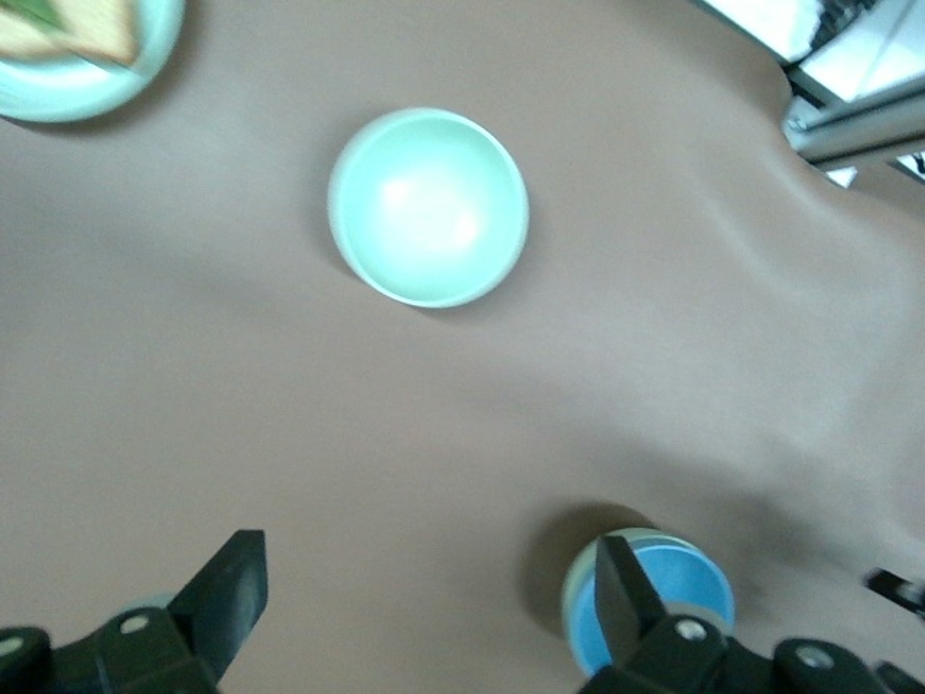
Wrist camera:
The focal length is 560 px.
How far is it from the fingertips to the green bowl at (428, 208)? 12.7 inches.
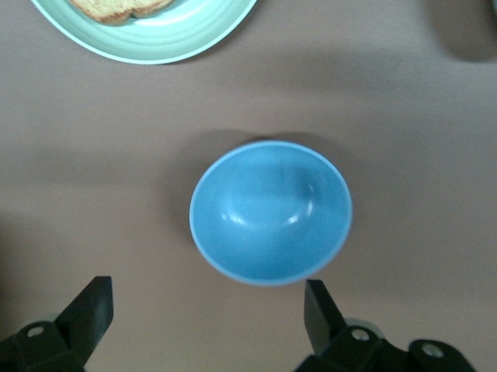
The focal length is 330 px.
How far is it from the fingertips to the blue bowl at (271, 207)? 6.7 inches.
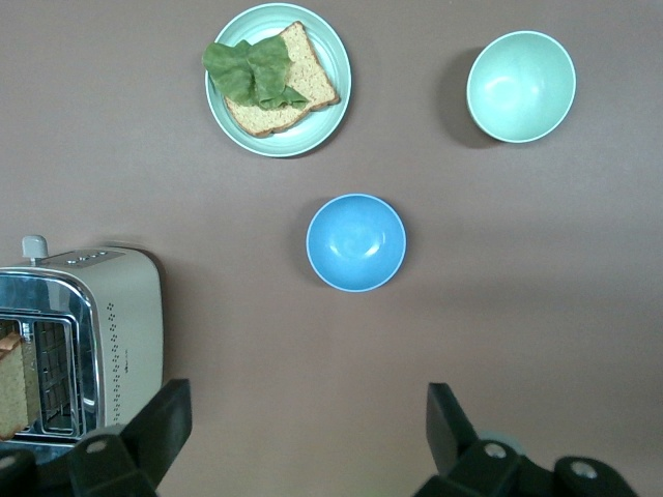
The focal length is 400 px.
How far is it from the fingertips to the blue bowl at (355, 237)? 17.2 inches.
